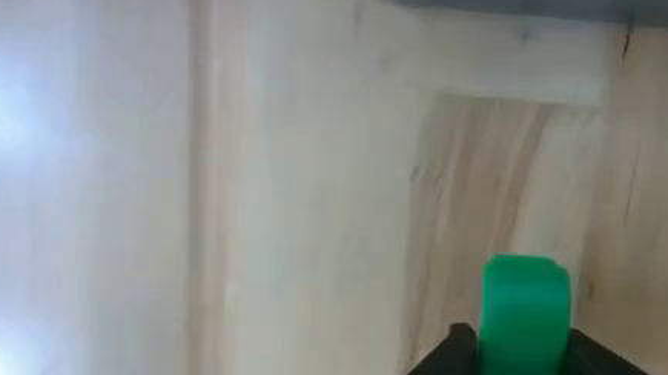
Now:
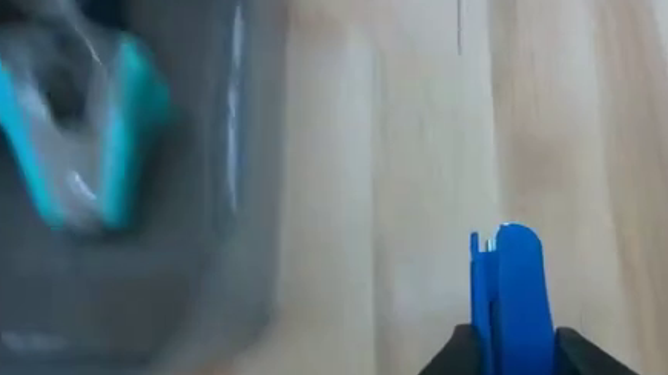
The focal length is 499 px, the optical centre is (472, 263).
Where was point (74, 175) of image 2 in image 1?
out of view
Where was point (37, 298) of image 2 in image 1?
out of view
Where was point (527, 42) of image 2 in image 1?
out of view
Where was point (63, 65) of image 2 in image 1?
out of view
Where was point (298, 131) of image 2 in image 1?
out of view
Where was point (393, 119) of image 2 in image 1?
out of view
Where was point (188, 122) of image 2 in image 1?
out of view
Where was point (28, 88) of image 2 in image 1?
out of view
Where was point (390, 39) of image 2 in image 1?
out of view
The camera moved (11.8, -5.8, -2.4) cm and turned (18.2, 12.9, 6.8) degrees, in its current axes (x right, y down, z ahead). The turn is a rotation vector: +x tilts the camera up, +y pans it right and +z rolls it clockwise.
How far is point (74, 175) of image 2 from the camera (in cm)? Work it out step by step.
In image 1: out of view, so can't triangulate
Depth ≈ 16.2 cm
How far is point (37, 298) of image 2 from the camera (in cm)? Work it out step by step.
In image 1: out of view, so can't triangulate
Depth ≈ 17.1 cm
